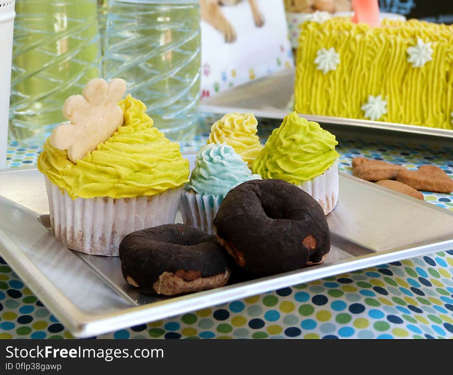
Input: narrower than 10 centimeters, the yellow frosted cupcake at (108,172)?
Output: Yes
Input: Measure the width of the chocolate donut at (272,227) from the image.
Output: About 5.3 centimeters across.
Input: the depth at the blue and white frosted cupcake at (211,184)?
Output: About 50.9 centimeters from the camera.
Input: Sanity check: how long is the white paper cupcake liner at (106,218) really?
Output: Approximately 6.4 centimeters.
